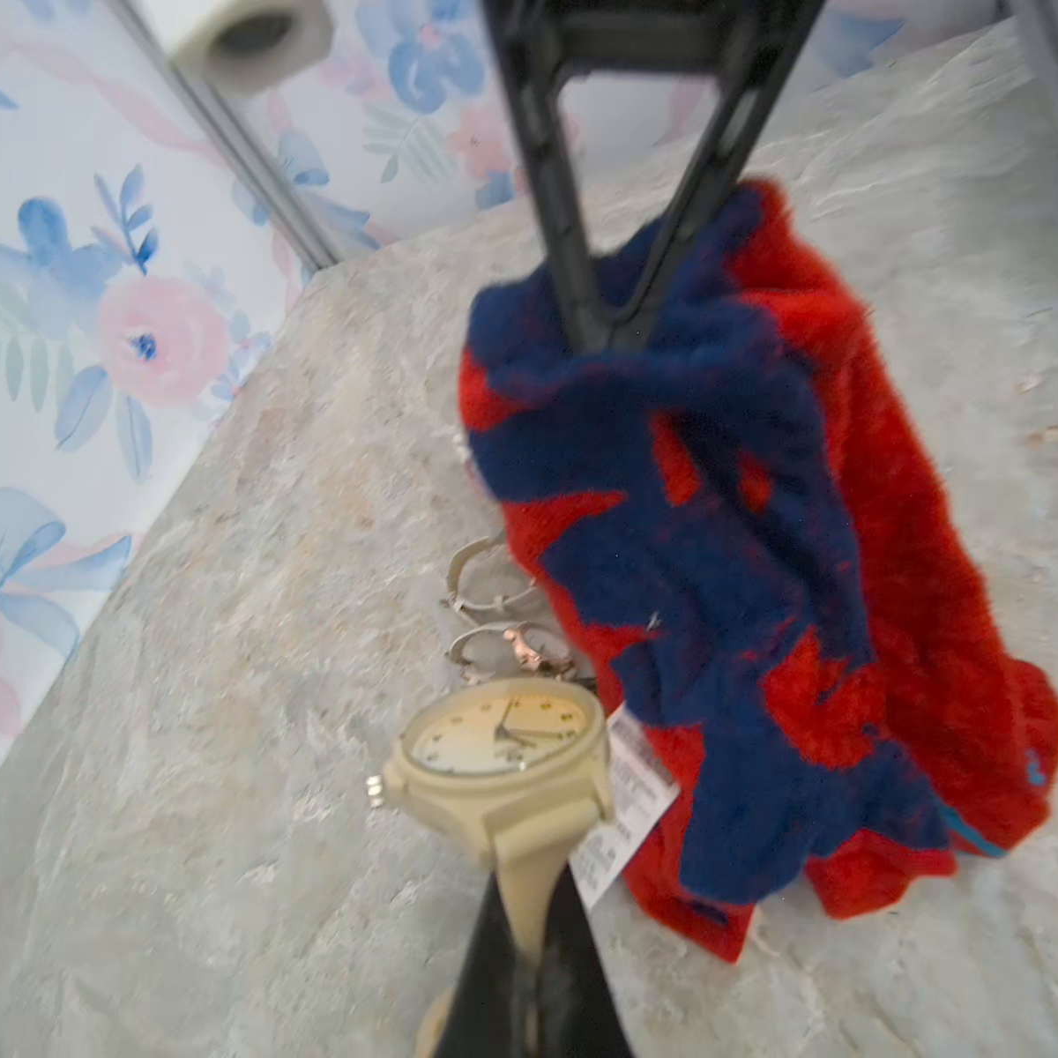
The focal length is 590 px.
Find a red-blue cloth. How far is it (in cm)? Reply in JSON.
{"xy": [712, 479], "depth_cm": 14.2}
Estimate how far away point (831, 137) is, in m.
0.418
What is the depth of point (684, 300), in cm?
12.5
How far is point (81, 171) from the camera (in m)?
0.555
